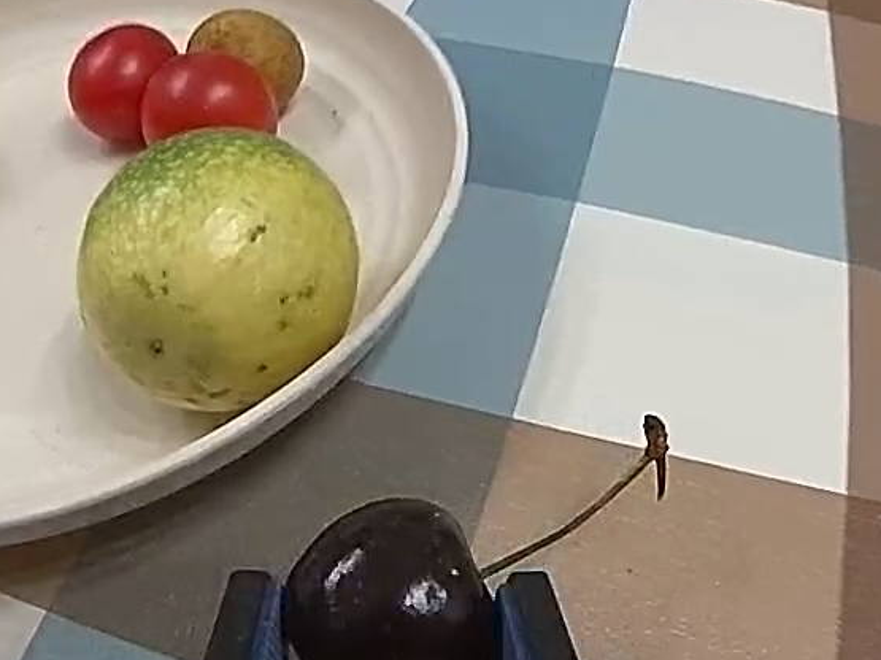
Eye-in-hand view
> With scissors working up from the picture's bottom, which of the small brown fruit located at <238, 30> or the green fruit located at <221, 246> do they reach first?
the green fruit
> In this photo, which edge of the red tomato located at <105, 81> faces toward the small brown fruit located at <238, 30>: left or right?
right
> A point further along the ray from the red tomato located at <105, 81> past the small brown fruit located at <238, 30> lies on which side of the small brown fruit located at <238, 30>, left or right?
right
